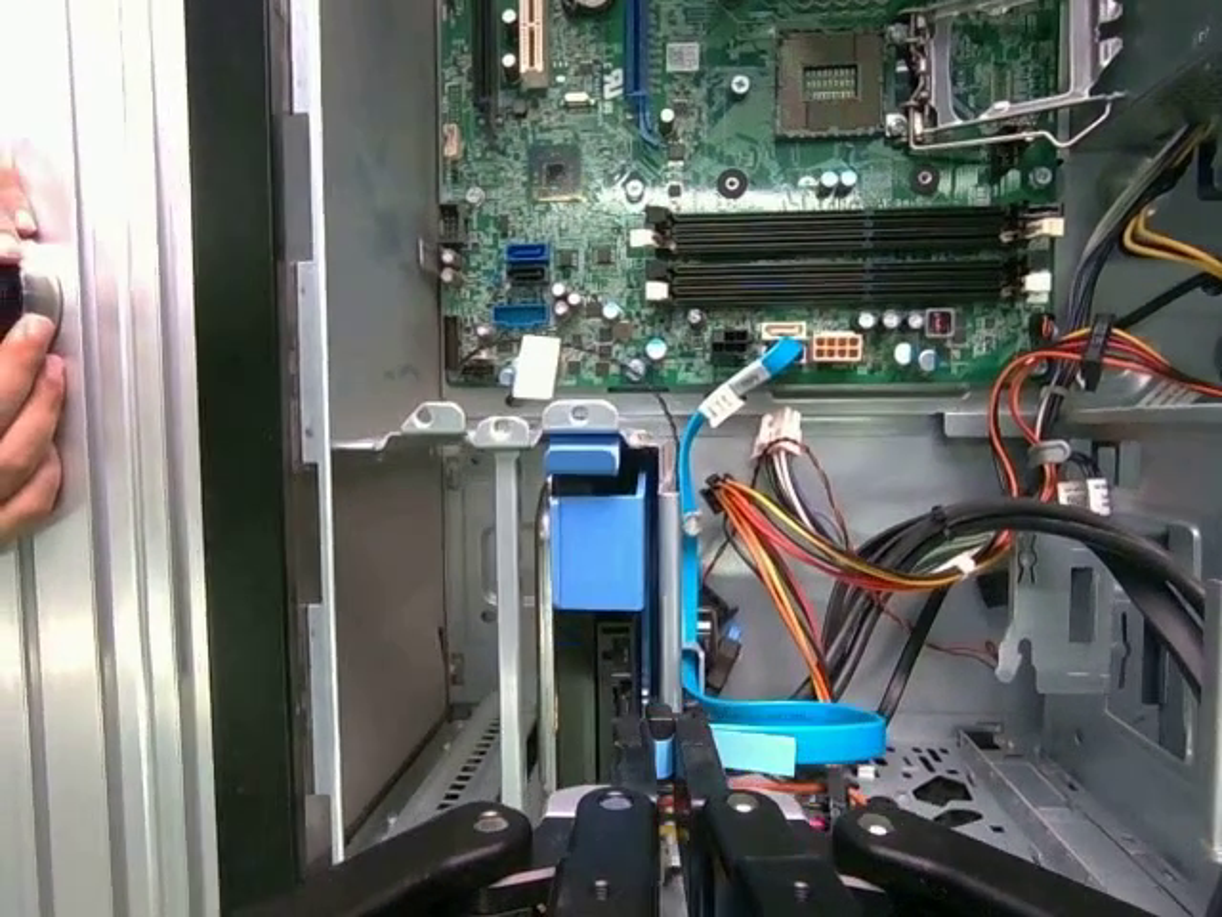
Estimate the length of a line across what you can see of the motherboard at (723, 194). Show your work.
True size ≈ 24.6 cm
Edge pixels: (442, 194), (1056, 194)
Size in the image = 1056 - 442 = 614 px
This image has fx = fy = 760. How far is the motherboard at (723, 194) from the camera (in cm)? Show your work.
Depth = focal length * true size / size in the image = 760 * 24.6 / 614 = 30.4 cm
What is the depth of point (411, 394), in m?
0.293
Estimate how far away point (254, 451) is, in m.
0.164
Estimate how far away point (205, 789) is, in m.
0.362
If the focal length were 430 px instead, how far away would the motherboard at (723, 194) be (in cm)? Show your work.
Depth = focal length * true size / size in the image = 430 * 24.6 / 614 = 17.2 cm
